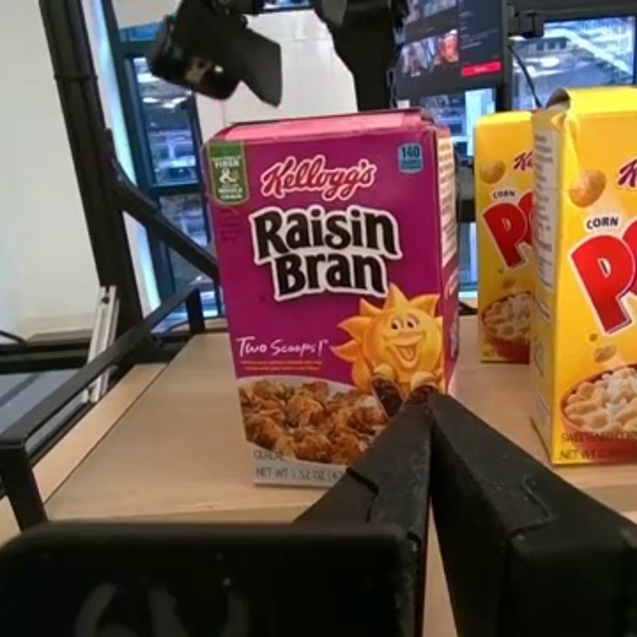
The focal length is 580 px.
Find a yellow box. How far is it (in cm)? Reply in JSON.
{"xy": [503, 133], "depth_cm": 27.3}
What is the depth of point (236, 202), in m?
0.18
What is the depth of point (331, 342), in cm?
18.9
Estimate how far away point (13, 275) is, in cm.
312.7
